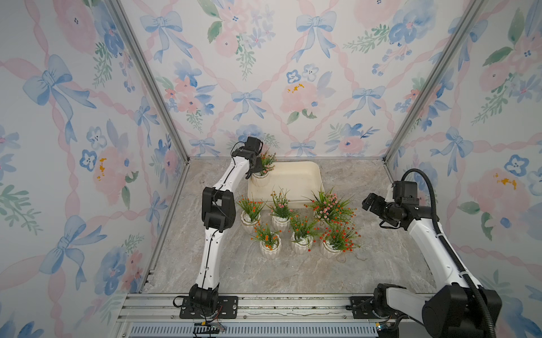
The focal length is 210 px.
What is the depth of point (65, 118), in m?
0.531
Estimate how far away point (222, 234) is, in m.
0.654
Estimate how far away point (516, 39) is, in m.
0.601
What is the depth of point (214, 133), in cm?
113.7
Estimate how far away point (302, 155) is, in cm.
126.8
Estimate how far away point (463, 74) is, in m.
0.772
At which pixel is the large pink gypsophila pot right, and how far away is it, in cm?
(327, 207), 85.1 cm
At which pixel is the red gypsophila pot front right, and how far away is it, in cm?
(339, 237), 77.5 cm
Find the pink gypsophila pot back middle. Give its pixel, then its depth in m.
(280, 211), 0.884 m
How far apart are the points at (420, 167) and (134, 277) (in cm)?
132.9
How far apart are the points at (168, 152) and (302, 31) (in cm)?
83.2
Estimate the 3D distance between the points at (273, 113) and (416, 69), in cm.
63.3
